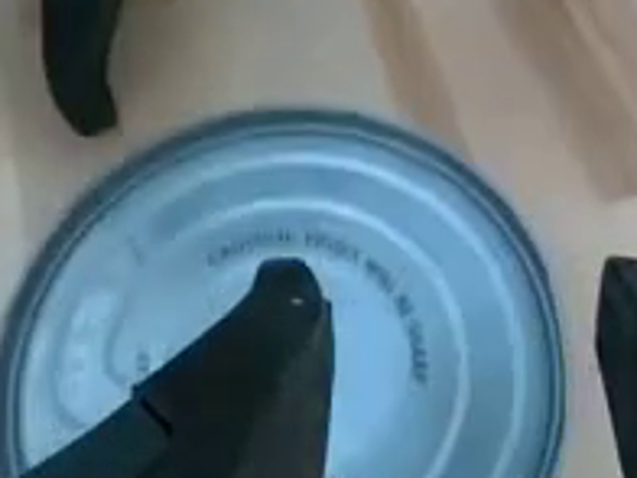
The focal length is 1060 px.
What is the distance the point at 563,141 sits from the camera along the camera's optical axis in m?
0.198

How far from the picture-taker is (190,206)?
6.53 inches

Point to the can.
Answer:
[404,372]

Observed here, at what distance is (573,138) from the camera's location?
0.198 m

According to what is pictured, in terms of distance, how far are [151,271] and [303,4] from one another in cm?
8.0

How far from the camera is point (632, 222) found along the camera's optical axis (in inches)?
7.50

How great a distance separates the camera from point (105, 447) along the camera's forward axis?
0.069 meters

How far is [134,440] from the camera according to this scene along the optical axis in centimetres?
7.0

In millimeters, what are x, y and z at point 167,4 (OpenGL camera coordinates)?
(-32, 50, -222)

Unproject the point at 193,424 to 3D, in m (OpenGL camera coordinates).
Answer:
(-0.008, -0.012, -0.072)

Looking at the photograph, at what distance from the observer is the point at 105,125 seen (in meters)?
0.211

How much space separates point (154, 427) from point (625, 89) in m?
0.153

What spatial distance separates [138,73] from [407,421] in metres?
0.101

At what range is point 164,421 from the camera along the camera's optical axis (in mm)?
73
